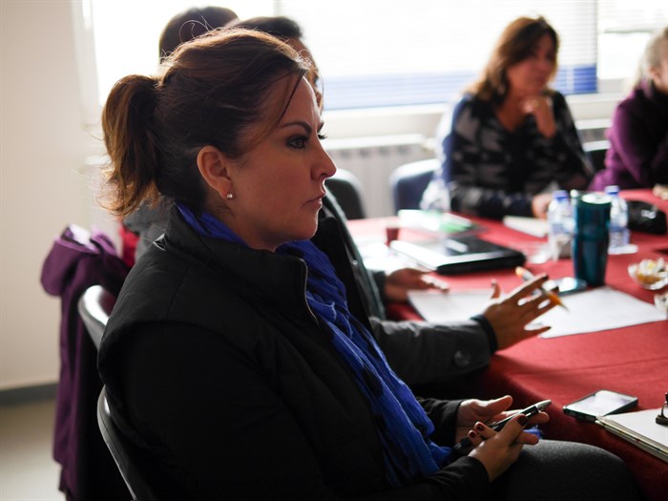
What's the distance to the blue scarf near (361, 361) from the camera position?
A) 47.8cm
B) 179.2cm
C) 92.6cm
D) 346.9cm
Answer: B) 179.2cm
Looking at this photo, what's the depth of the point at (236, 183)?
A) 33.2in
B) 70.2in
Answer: B) 70.2in
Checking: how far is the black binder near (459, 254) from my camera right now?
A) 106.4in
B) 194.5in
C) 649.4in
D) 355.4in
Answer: A) 106.4in
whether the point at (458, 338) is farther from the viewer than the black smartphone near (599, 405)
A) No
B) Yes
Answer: B) Yes
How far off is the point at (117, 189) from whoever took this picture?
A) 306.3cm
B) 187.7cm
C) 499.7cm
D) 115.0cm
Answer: B) 187.7cm
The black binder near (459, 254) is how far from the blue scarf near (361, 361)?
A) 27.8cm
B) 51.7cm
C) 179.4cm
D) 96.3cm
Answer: D) 96.3cm
